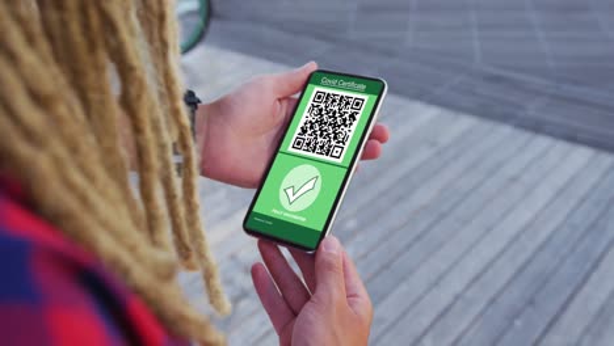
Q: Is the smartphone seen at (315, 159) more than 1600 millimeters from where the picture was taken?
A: no
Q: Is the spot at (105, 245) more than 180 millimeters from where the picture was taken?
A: yes
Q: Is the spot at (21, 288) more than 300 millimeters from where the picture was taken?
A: yes
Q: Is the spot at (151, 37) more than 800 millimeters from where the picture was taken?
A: no
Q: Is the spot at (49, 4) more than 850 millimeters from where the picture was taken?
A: no
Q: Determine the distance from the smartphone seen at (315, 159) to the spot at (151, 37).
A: 25.7 centimeters
